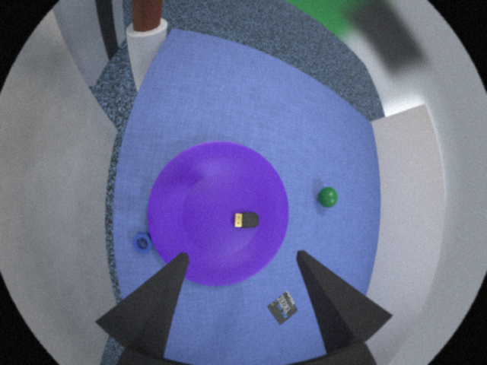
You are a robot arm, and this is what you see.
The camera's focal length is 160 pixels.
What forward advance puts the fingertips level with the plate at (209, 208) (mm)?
86
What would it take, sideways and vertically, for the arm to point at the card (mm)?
right by 83 / down by 211
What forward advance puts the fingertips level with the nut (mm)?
30
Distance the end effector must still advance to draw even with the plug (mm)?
91
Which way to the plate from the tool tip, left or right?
left
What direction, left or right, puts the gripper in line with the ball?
right
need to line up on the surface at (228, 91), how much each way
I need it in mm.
left by 22 / up by 198
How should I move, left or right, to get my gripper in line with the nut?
left
